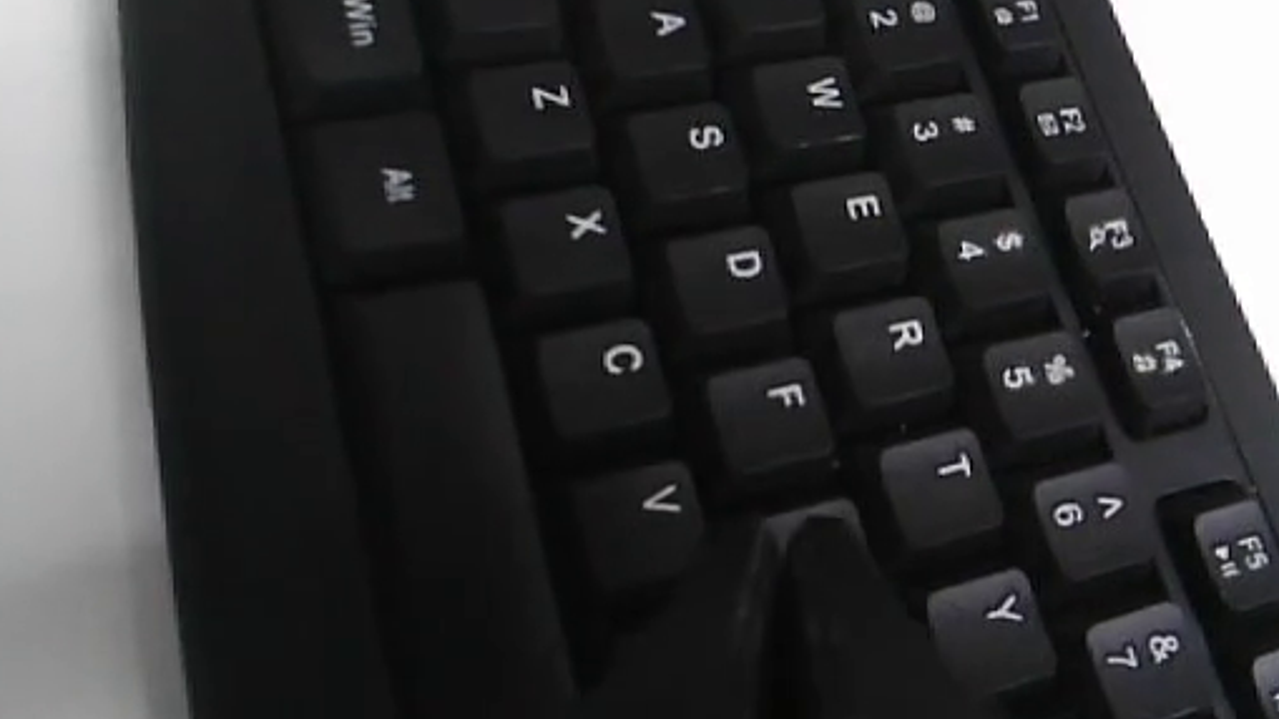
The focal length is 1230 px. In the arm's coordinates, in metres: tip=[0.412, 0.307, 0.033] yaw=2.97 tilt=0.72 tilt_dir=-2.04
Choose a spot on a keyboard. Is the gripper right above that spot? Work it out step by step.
Keyboard: at (642, 162)
Where the gripper would land: (715, 687)
Offset right in the picture ≈ -0.012 m
Offset up in the picture ≈ 0.067 m
Picture right, in the arm's axes = (cos(yaw), sin(yaw)) = (cos(2.97), sin(2.97)) = (-0.985, 0.171)
Picture up, in the arm's axes = (-sin(yaw), cos(yaw)) = (-0.171, -0.985)
Move = offset right × picture right + offset up × picture up = -0.012 × (-0.985, 0.171) + 0.067 × (-0.171, -0.985) = (0.000, -0.068) m
New position = tip + move = (0.412, 0.307) + (0.000, -0.068) = (0.412, 0.239) m
Length of the move = √(0.000² + (-0.068)²) = 0.068 m
Lined up (within 0.02 m)? 0.068 ≥ 0.02, so no
